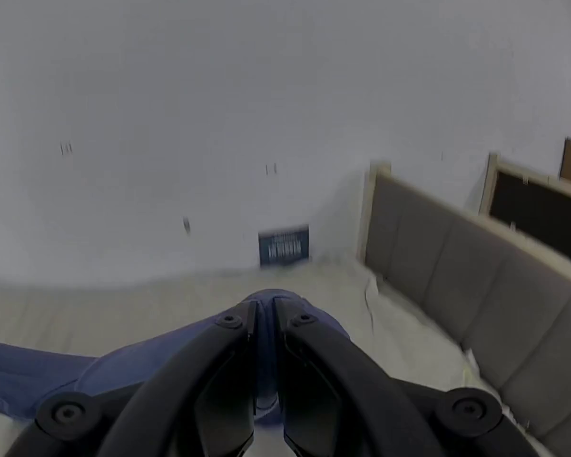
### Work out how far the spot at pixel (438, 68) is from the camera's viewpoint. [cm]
78.3 centimetres.

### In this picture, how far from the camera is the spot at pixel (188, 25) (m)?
0.531 metres.

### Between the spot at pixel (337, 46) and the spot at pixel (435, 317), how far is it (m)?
0.779 metres.

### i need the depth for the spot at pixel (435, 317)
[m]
0.564 metres.

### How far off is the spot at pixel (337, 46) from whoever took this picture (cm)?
66.4 centimetres.

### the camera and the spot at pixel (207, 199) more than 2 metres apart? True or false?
False.

